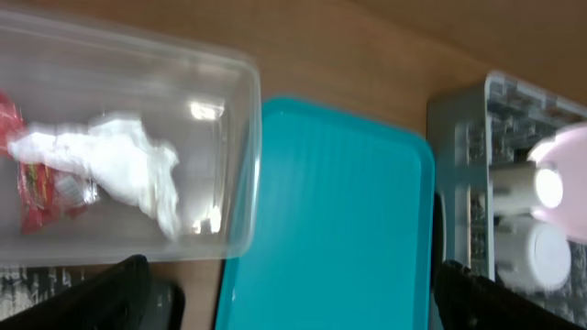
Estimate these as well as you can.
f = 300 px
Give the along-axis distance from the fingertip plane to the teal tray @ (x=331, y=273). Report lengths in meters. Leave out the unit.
0.226
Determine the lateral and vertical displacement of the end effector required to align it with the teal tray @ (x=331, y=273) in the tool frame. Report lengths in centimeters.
right: 5.0, then down: 23.5
